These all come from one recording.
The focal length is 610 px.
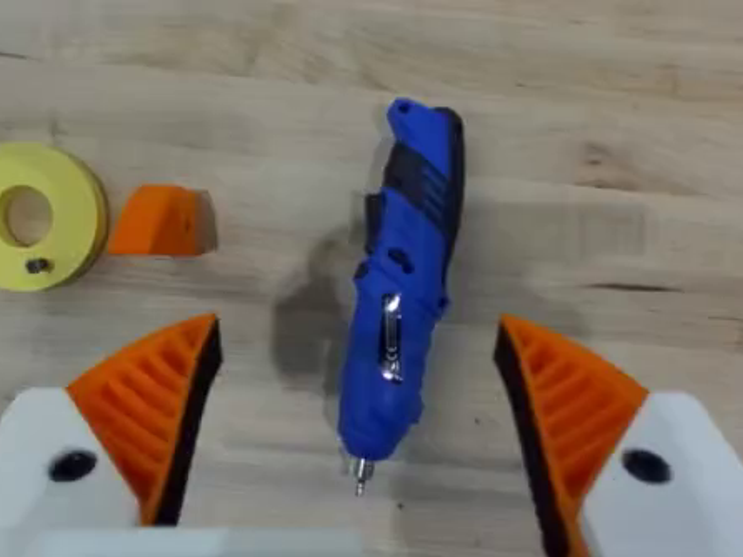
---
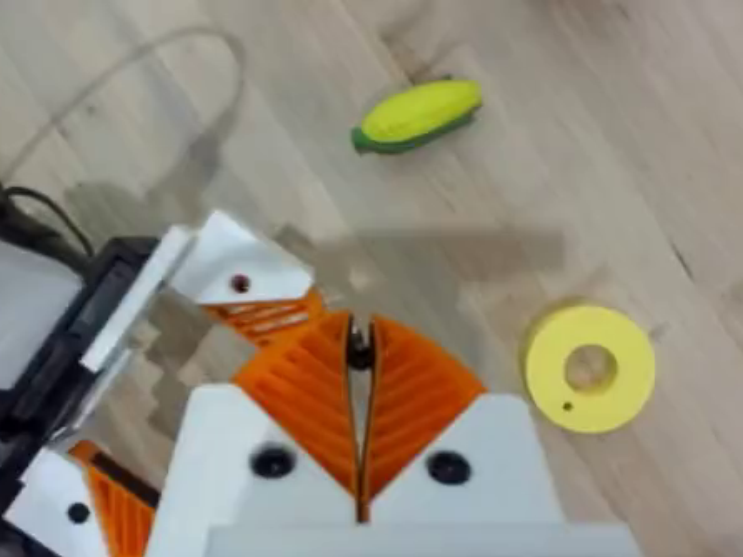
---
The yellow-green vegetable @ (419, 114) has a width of 3.9 centimeters.
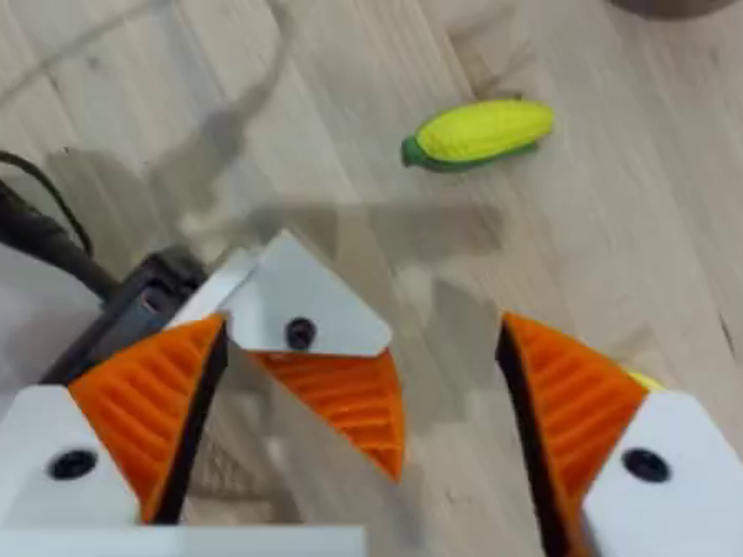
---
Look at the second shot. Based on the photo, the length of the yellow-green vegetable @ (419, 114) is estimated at 9.1 centimeters.
